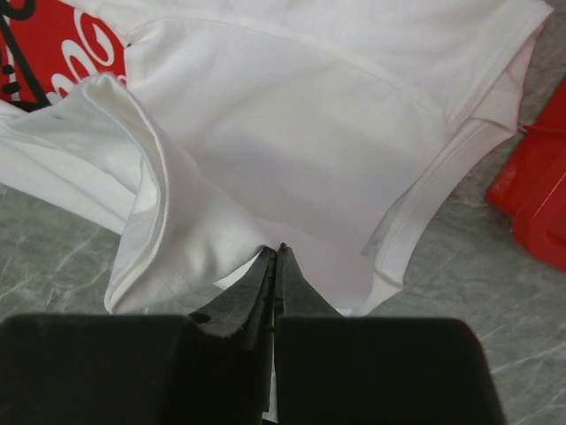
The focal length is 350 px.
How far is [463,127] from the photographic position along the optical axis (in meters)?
0.262

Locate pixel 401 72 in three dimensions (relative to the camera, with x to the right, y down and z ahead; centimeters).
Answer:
(8.0, -9.9, 24.8)

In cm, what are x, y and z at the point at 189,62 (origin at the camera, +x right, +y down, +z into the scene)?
(-6.9, -10.2, 23.8)

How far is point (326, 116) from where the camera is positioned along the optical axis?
25.5cm

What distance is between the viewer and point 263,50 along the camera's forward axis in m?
0.237

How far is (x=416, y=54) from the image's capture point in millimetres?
245

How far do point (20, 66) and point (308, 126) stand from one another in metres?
0.206

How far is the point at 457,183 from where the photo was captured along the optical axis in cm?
27.6

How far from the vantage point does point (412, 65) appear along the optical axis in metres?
0.247

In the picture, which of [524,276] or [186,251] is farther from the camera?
[524,276]

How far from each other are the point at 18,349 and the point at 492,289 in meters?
0.349

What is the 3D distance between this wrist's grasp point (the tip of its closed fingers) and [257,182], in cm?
13.1

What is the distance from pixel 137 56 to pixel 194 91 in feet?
0.142

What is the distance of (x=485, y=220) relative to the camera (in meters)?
0.287

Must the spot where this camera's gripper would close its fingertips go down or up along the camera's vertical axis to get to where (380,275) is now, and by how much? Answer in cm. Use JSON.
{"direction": "down", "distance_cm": 3.8}

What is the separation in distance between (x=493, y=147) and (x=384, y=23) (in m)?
0.126

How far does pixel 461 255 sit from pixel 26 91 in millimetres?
360

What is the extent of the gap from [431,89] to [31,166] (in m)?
0.294

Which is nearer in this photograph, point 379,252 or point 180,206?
point 180,206

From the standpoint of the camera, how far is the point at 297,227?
0.932 ft

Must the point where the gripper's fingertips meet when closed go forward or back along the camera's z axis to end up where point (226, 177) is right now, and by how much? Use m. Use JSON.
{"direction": "forward", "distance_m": 0.121}

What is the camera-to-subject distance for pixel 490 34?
24.2 centimetres

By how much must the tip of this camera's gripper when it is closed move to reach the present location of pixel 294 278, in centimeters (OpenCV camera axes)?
(0.7, 0.1, -4.6)

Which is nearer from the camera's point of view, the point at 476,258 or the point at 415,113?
the point at 415,113

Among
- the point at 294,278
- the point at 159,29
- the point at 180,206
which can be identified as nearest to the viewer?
the point at 294,278

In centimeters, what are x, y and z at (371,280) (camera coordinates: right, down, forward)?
(7.1, 6.0, 30.0)

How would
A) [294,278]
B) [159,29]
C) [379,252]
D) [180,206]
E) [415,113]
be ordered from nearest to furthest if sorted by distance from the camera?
[294,278]
[180,206]
[159,29]
[415,113]
[379,252]
